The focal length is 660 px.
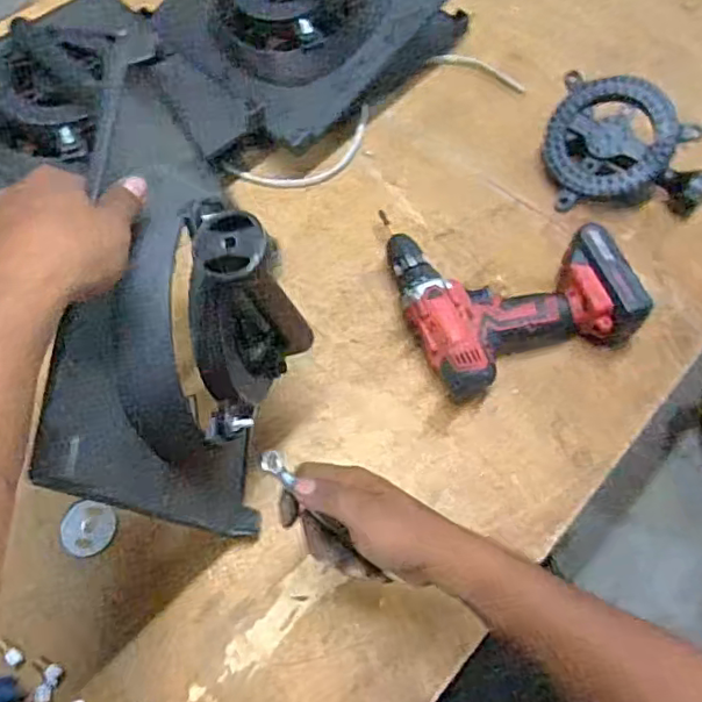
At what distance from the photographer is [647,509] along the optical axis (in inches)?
55.65

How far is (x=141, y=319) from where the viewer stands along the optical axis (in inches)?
15.97

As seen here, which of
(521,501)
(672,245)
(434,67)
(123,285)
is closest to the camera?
(123,285)

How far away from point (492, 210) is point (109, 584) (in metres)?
0.547

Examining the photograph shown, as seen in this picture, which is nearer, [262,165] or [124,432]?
[124,432]

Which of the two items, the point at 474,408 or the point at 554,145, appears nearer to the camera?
the point at 474,408

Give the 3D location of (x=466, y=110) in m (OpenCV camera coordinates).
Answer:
(0.143, -0.300, 0.817)

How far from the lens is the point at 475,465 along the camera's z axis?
2.054 feet

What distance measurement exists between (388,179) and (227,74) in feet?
0.720

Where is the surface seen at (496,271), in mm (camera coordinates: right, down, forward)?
(159, -89, 729)

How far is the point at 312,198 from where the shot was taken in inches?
30.10

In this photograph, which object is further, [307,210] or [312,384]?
[307,210]

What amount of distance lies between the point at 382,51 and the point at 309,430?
43.7 cm

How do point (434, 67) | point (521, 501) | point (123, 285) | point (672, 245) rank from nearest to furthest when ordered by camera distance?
point (123, 285) < point (521, 501) < point (672, 245) < point (434, 67)

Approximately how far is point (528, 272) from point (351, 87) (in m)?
0.289

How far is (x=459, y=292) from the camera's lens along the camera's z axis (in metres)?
0.655

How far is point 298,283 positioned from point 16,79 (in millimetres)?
349

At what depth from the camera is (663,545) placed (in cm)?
140.4

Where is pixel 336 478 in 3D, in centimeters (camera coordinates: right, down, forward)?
(-1.1, 8.8, 46.7)

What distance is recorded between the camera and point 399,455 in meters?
0.631

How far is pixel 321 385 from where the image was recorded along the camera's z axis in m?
0.664

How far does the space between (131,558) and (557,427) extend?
41.3 centimetres

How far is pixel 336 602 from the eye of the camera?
0.575 m
